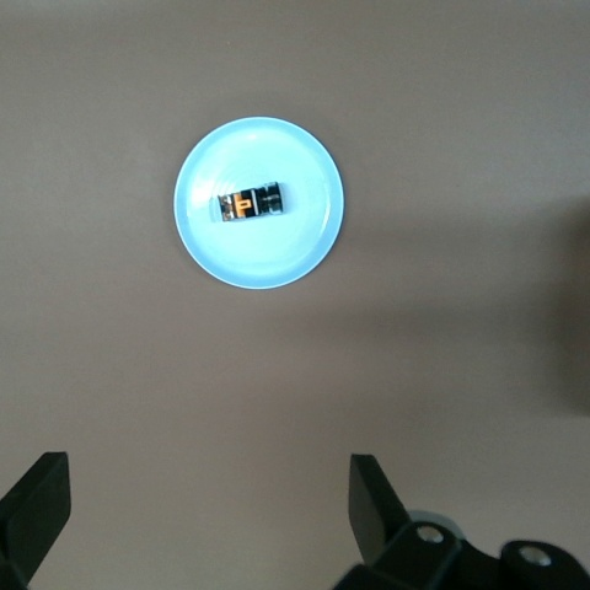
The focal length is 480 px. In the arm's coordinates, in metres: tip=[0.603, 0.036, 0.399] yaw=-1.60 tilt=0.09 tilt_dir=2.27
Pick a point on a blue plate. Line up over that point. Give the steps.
Blue plate: pixel (267, 251)
Going straight down, the gripper lands at: (254, 301)
Error right in the image: about 0.016 m
Error up in the image: about 0.061 m
Image right, in the arm's axes = (cos(yaw), sin(yaw)) = (cos(-1.60), sin(-1.60)) = (-0.029, -1.000)
Image up, in the arm's axes = (-sin(yaw), cos(yaw)) = (1.000, -0.029)
Move = error right * image right + error up * image up = 0.016 * (-0.029, -1.000) + 0.061 * (1.000, -0.029) = (0.061, -0.018) m
New position = tip + move = (0.603, 0.036) + (0.061, -0.018) = (0.664, 0.018) m
Length of the move = sqrt(0.061^2 + (-0.018)^2) = 0.064 m
Lined up already (within 0.02 m)? 0.064 >= 0.02, so no
